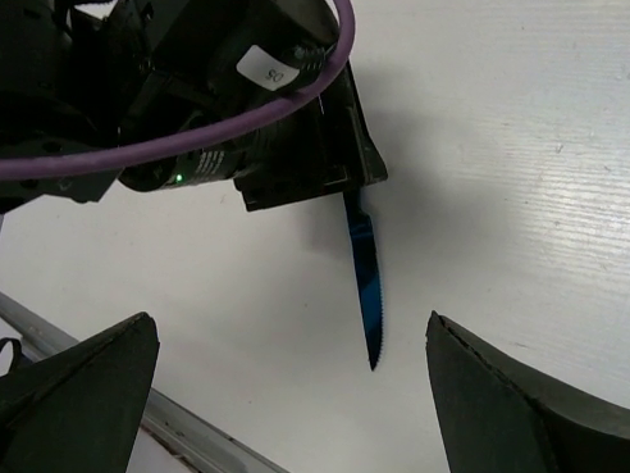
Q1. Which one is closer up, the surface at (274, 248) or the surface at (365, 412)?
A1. The surface at (365, 412)

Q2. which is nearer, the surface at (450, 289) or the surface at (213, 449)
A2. The surface at (450, 289)

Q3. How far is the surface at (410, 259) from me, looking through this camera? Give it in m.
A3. Around 0.370 m

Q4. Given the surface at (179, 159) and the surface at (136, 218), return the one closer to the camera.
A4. The surface at (179, 159)

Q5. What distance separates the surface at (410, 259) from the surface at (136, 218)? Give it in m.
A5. Around 0.337 m

